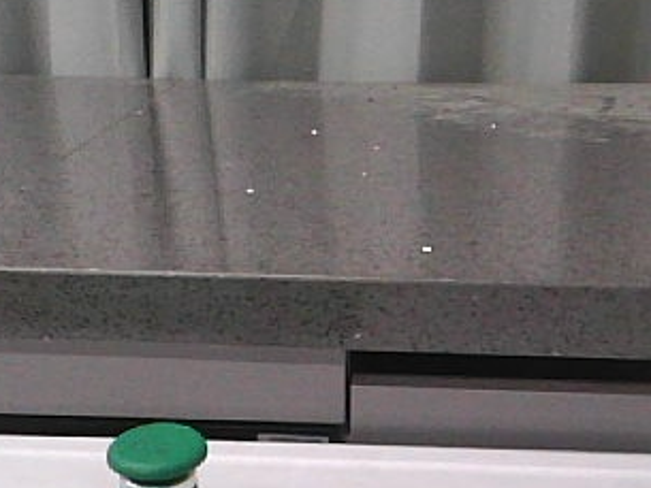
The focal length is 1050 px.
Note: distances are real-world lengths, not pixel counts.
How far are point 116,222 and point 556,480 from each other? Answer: 0.289m.
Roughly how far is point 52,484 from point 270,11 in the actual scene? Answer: 0.722m.
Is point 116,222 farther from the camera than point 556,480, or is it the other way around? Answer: Point 116,222.
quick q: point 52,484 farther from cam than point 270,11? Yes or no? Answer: No.
